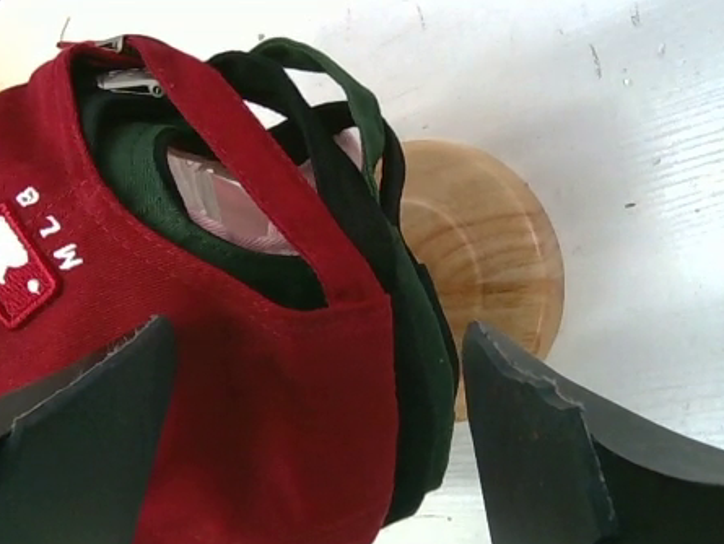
**Camera-wise, the dark green cap at x=407, y=337 or pixel x=160, y=176, which is closer?**
pixel x=160, y=176

**Please tell me whether pixel x=166, y=64 or pixel x=33, y=228 is farther from the camera.**
pixel x=166, y=64

**Please compute the straight-line distance between the dark green cap at x=407, y=337 and the red cap at x=249, y=419. Roughly is fine.**
approximately 5 centimetres

**Say how far pixel x=17, y=504 is from pixel x=36, y=272. Roughly is fine.**
approximately 8 centimetres

**How far away from the viewer does pixel x=36, y=272 sit? Roughly is fine.**
approximately 15 centimetres

**Between pixel x=332, y=541 and pixel x=166, y=64, what's the distance? Roughly is fine.**
approximately 14 centimetres

**Need the camera-distance difference: pixel x=332, y=541 minus pixel x=150, y=240. Roughly is fine.**
approximately 3 centimetres

